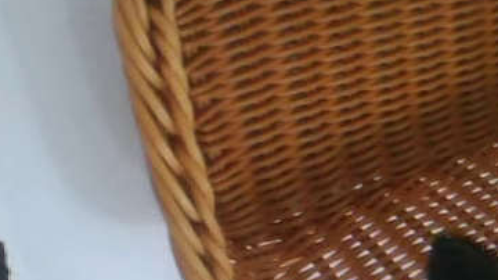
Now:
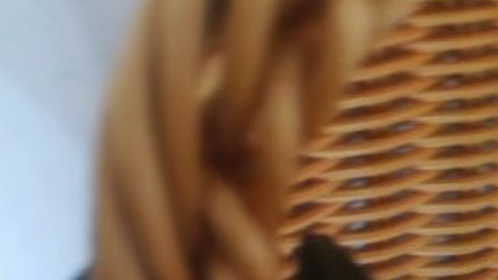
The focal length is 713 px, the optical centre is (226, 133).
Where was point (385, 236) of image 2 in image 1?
[260, 86]
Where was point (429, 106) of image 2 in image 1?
[269, 7]
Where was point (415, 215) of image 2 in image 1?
[274, 72]
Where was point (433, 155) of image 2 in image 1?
[277, 35]
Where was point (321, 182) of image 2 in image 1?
[217, 60]
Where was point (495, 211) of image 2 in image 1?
[322, 63]
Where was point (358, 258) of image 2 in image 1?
on the gripper
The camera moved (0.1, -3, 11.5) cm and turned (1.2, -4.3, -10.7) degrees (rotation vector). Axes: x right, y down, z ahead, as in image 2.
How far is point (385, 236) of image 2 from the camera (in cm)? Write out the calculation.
In image 1: (260, 86)
Lens distortion: small
Without the rotation = (260, 86) rotated by (-1.2, 4.3, 10.7) degrees = (320, 113)
Parallax in y = 113 - 236 = -123 px
Pixels from centre = 113 - 133 = -20 px
Depth = (focal length * move down - pixels from centre * move ahead) / parallax = (713 * (-3) - (-20) * 11.5) / (-123) = (-2139 - (-230)) / (-123) = -1909 / (-123) = 15.5 cm
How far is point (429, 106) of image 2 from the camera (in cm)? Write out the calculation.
In image 1: (269, 7)
Lens distortion: small
Without the rotation = (269, 7) rotated by (-1.2, 4.3, 10.7) degrees = (344, 36)
Parallax in x = 344 - 429 = -85 px
Pixels from centre = 344 - 226 = 118 px
Depth = (focal length * move right - pixels from centre * move ahead) / parallax = (713 * 0.1 - 118 * 11.5) / (-85) = (71.3 - 1357) / (-85) = -1285.7 / (-85) = 15.1 cm
